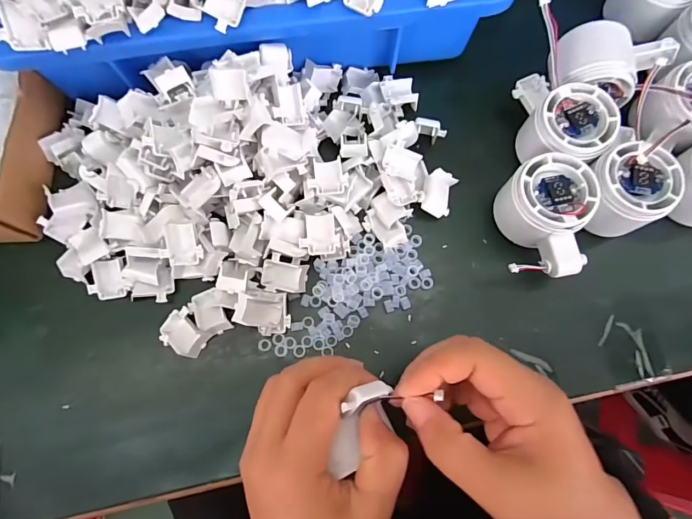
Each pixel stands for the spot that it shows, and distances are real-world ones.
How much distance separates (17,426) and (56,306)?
0.084 metres

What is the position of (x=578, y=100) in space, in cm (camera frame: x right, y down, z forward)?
(17.1, -11.7, 29.6)

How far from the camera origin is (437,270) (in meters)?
0.311

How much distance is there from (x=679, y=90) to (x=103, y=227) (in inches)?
16.97

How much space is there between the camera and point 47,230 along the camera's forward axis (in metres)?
0.307

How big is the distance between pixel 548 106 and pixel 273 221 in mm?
218

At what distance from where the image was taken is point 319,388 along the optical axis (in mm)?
215

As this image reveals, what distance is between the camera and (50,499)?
0.264 m

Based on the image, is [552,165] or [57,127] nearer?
[552,165]

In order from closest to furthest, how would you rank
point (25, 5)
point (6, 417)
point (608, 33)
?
point (25, 5) → point (6, 417) → point (608, 33)

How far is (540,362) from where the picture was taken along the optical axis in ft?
0.965

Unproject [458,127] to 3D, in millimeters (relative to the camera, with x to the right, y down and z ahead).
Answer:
(98, -116, 352)

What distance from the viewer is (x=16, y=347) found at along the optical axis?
11.69 inches

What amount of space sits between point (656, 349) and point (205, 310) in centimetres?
33.7

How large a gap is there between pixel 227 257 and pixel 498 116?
25.9 centimetres

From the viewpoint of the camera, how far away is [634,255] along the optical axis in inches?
12.53

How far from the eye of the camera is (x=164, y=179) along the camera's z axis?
298 millimetres

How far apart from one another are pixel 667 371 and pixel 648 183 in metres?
0.137

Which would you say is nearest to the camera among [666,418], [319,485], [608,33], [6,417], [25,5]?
[319,485]

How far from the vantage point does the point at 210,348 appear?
0.300 m

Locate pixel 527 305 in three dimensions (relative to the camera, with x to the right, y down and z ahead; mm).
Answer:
(139, 35, 309)

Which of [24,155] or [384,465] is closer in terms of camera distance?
[384,465]

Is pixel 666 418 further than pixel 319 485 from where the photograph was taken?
Yes
